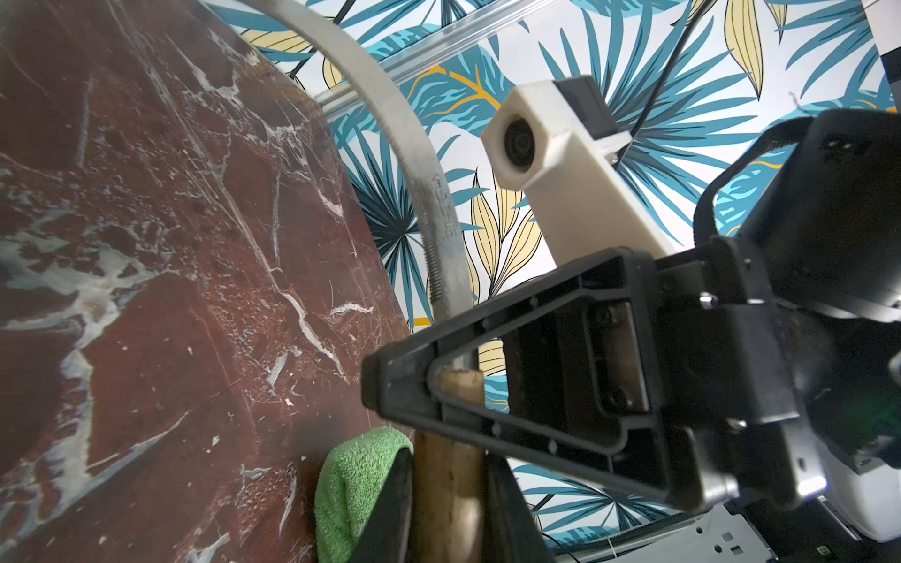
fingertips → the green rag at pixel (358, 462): 15.6 cm.
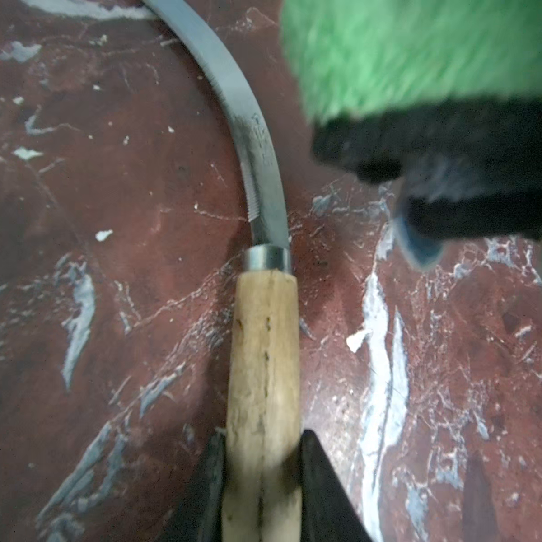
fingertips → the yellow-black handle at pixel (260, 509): 2.0 cm.
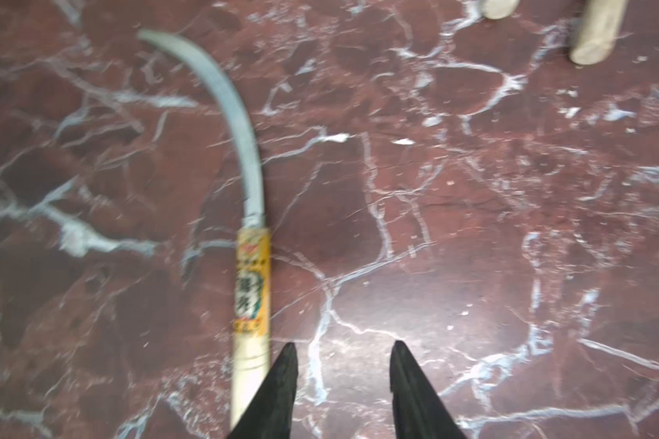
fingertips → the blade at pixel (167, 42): 23.6 cm.
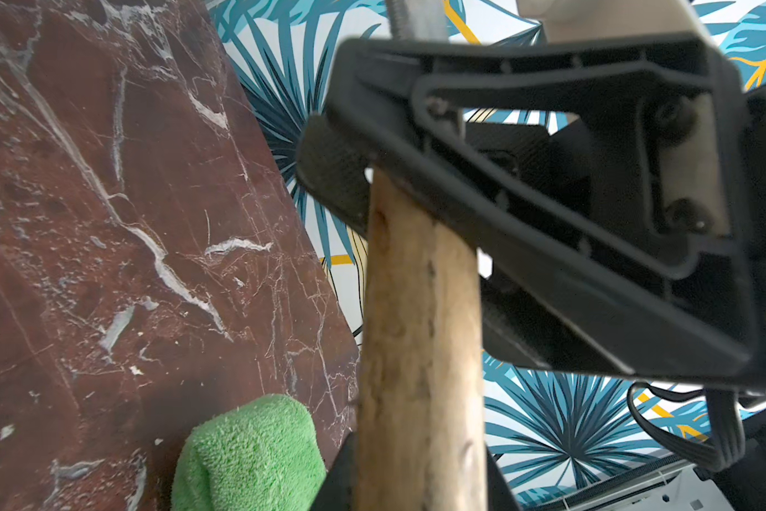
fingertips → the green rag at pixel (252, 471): 15.5 cm.
